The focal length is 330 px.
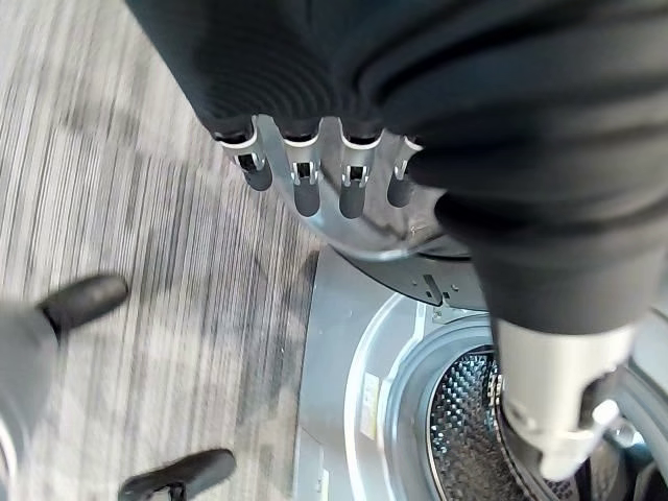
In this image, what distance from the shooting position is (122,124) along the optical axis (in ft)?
1.67

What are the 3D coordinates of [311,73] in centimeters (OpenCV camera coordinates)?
(-0.6, -4.2, 7.0)

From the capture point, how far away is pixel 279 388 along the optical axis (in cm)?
66.0

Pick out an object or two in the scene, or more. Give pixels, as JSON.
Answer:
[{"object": "drum", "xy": [469, 427]}]

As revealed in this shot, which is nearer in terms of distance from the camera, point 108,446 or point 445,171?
point 445,171

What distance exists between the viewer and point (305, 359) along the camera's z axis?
0.66 meters

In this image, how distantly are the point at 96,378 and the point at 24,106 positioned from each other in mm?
410

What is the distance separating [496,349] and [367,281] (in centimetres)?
43.5

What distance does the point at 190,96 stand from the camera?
0.08 meters

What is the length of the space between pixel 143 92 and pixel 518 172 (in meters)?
0.64

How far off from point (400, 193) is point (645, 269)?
10.0 cm

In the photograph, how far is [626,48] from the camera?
0.136 ft

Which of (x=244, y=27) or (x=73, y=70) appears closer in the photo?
(x=244, y=27)

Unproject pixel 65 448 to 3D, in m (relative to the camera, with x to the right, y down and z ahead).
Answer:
(-0.424, 0.274, 0.497)

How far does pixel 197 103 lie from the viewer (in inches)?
3.43

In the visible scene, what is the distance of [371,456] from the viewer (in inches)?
18.47

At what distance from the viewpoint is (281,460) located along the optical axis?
0.67 meters
